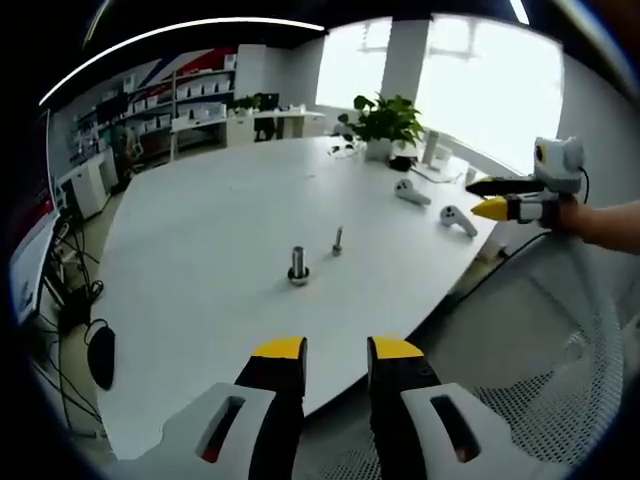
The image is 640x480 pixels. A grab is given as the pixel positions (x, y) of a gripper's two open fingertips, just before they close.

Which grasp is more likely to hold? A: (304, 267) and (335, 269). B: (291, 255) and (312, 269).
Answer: B

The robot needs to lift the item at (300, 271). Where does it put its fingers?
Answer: [[283, 264], [314, 266]]

